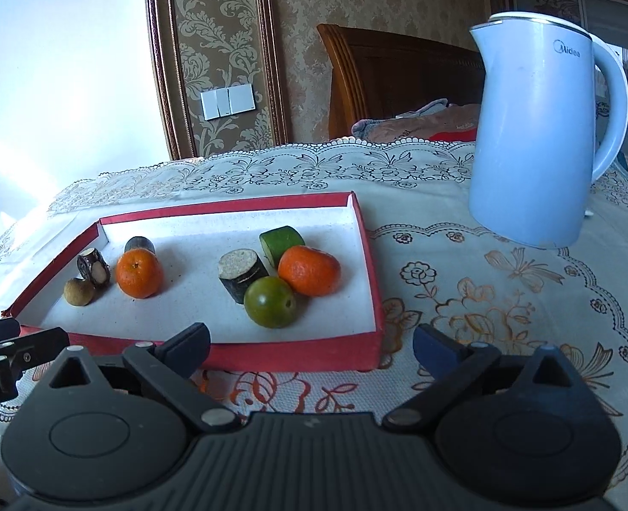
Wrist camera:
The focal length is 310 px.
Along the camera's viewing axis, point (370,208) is 353 mm out.
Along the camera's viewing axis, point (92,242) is 320 mm out.
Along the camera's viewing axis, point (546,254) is 252 mm out.
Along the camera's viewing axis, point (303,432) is 53 mm out.
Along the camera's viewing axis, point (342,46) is 1011 mm out.
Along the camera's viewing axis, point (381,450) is 48 mm out.
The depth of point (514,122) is 239 mm.
